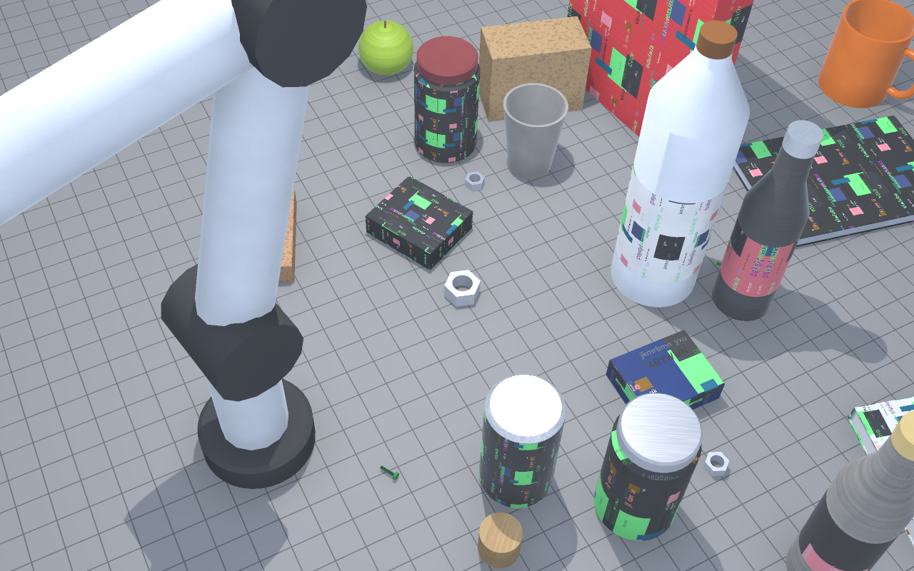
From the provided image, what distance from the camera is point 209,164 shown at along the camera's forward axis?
27.47 inches

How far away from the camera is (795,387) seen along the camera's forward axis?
100.2 cm

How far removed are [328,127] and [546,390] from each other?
504 mm

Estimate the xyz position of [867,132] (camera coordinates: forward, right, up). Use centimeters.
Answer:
(120.8, 47.6, 17.8)

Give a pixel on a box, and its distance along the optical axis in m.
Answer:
[666, 372], 0.978 m

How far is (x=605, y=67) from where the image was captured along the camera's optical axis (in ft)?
3.96

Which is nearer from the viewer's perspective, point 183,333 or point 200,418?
point 183,333

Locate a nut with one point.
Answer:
(717, 458)

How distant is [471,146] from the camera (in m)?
1.17

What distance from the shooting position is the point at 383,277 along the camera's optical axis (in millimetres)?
1075

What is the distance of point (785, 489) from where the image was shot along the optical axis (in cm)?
93.4

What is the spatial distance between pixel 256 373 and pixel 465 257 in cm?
34.9

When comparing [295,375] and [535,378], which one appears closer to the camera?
[535,378]

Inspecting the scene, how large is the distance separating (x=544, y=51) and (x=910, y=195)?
43.3 centimetres

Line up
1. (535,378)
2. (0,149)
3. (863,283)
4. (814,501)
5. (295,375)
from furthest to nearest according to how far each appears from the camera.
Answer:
1. (863,283)
2. (295,375)
3. (814,501)
4. (535,378)
5. (0,149)

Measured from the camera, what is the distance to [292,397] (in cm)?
94.1

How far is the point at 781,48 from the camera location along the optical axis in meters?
1.32

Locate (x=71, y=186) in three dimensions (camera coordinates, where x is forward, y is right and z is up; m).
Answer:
(1.144, -0.423, 0.109)

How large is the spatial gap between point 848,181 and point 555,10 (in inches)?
17.33
